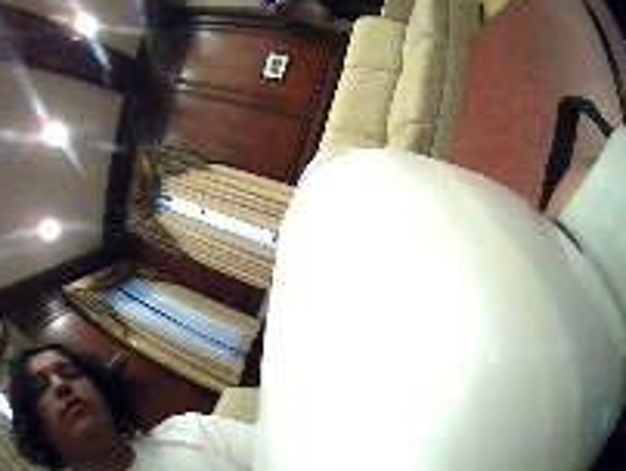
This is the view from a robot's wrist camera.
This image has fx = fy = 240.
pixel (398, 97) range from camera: 4.6 ft
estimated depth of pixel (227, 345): 10.0 ft
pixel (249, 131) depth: 10.1 ft
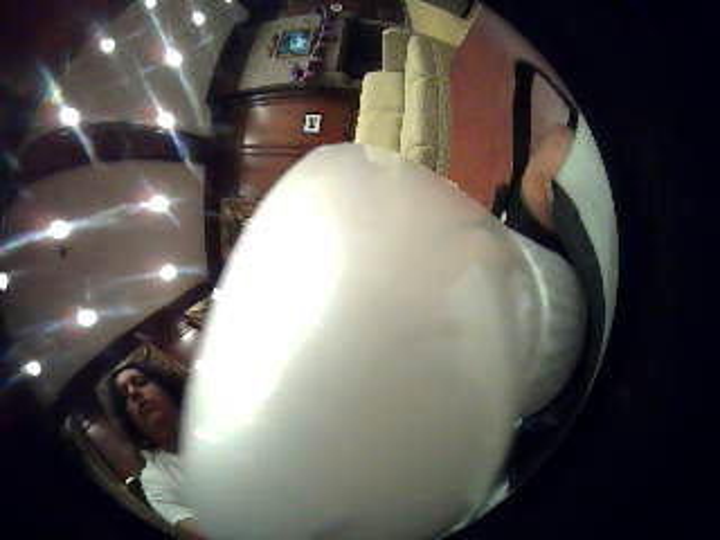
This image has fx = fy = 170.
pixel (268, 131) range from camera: 9.4 ft
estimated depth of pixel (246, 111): 9.0 ft
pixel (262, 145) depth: 9.8 ft
